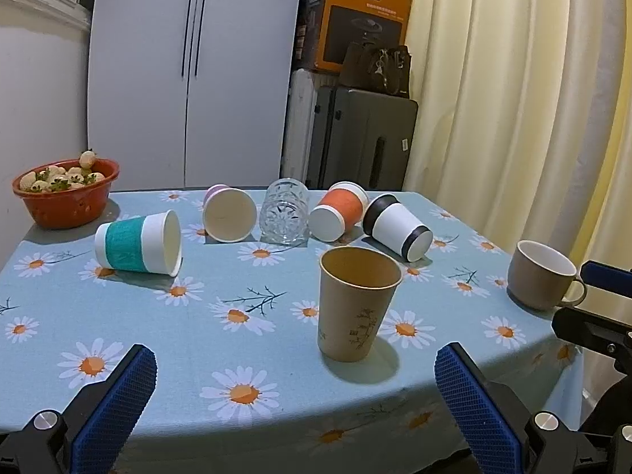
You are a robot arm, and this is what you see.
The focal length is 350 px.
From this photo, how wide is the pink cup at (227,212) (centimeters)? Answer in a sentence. The physical width of the pink cup at (227,212) comes out to 7.6 cm.
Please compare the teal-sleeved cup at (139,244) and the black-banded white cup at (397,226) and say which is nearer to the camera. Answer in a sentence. Comparing the teal-sleeved cup at (139,244) and the black-banded white cup at (397,226), the smaller distance from the camera belongs to the teal-sleeved cup.
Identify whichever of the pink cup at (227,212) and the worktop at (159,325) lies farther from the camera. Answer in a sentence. Of the pink cup at (227,212) and the worktop at (159,325), the one with the larger depth is the pink cup.
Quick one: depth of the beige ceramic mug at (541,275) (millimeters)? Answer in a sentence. Along the camera's viewing axis, the beige ceramic mug at (541,275) is 374 mm out.
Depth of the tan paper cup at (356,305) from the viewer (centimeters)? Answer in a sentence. The camera sees the tan paper cup at (356,305) at a depth of 26.8 cm.
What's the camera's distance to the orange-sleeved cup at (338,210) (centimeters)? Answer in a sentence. From the lens, the orange-sleeved cup at (338,210) is about 49.9 cm away.
